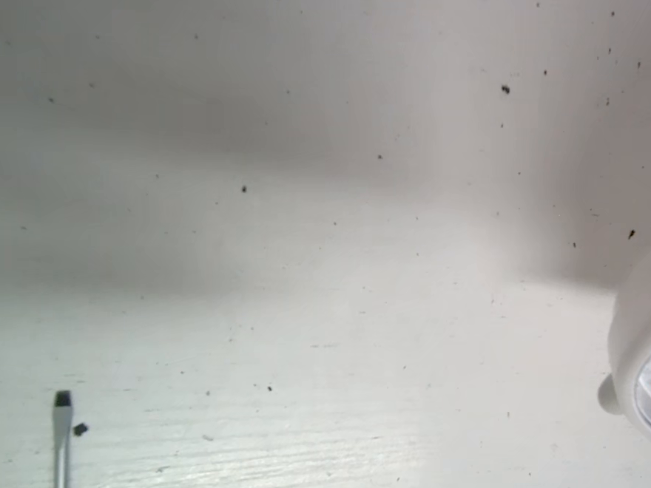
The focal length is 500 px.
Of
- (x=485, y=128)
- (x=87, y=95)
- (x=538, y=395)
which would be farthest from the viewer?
(x=538, y=395)

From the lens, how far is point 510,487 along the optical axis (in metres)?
0.193

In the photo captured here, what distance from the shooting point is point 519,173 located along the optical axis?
173mm

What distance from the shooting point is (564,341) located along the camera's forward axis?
0.189 m

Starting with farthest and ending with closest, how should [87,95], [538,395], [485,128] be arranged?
[538,395], [485,128], [87,95]

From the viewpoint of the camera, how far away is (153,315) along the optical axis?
0.150m

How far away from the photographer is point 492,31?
6.42 inches

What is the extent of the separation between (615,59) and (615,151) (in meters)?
0.032

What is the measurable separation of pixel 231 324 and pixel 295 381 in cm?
2.6

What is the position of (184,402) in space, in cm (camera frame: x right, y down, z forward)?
(-3.8, 4.4, 15.5)

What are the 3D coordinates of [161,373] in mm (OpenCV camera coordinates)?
(-43, 35, 153)

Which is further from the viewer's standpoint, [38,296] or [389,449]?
[389,449]

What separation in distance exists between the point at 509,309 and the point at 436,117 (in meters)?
0.072

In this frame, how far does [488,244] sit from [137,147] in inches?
4.28

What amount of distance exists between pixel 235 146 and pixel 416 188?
54 millimetres

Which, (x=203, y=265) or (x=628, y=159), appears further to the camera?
(x=628, y=159)

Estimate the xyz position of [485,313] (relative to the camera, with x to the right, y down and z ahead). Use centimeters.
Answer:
(6.0, 2.4, 17.7)

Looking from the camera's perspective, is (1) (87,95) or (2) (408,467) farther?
(2) (408,467)

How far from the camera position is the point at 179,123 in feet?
0.477

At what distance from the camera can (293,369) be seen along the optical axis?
16.1cm

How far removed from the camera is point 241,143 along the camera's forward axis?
0.149 metres

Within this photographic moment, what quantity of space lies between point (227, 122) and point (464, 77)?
0.074 metres

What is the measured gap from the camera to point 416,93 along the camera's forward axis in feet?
0.523
